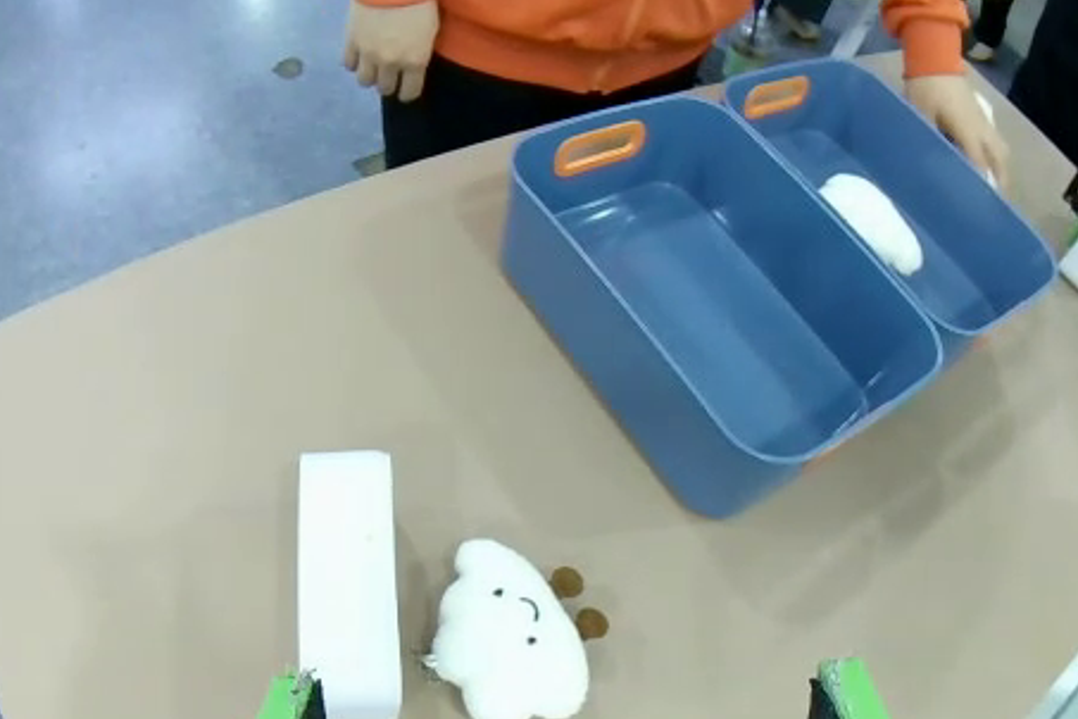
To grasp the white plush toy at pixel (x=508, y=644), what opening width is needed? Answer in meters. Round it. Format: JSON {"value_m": 0.09}
